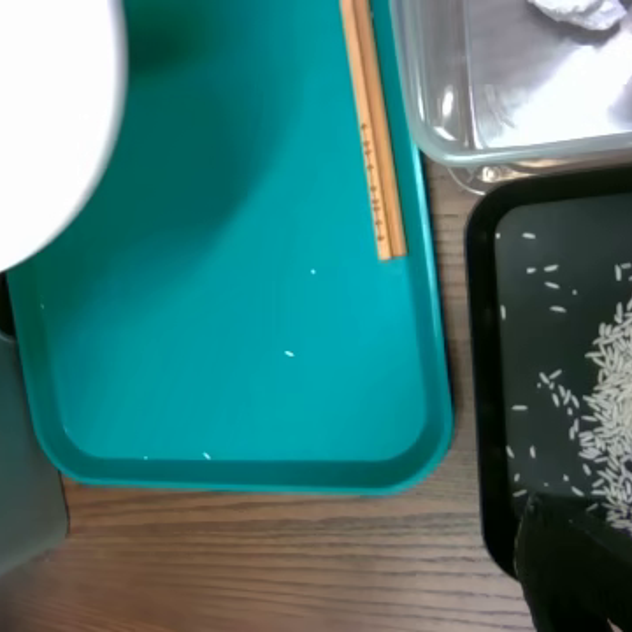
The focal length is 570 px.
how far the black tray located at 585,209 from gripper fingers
About 24.6 cm.

